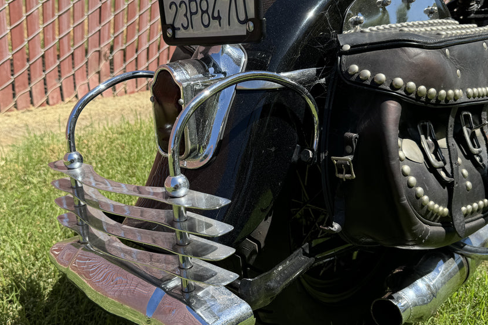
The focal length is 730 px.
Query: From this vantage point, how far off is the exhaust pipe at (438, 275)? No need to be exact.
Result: 136 centimeters.
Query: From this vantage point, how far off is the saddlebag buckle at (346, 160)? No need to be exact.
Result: 119 centimeters.
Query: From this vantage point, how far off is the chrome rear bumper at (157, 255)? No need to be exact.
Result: 114 centimeters.
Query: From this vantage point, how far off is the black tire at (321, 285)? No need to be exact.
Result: 148 centimeters.
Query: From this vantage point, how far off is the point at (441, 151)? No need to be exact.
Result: 125 centimeters.
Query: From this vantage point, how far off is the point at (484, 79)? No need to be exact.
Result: 129 centimeters.
